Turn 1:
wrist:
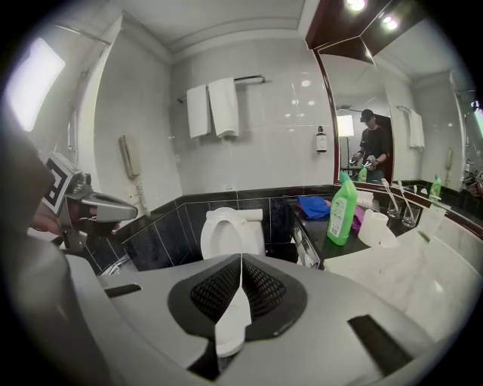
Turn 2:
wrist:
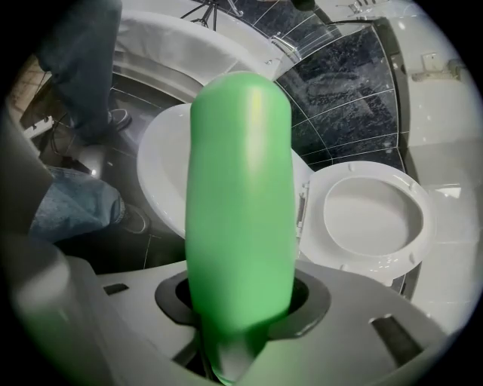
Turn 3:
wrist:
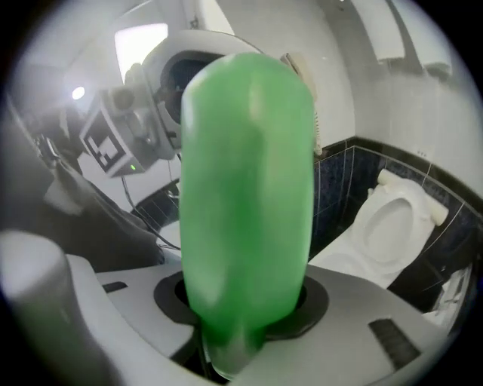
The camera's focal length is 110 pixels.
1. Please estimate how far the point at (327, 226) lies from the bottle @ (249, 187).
1171 mm
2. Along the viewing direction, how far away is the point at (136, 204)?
1131 mm
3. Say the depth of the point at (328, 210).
756 mm
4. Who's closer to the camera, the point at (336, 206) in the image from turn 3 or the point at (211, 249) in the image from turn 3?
The point at (211, 249) in the image from turn 3
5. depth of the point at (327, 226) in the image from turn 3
882 mm
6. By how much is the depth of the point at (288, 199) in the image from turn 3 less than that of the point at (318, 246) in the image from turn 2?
223 mm
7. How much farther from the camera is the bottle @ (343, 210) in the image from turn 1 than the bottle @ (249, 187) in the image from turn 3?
228 mm
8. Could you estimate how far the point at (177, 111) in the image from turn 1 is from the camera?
686 mm
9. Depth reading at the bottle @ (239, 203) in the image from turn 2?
48 mm
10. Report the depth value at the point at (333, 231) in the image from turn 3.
991 mm
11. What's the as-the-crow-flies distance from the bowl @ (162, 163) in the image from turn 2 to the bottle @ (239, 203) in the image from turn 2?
227 mm
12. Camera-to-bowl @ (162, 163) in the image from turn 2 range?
195 mm
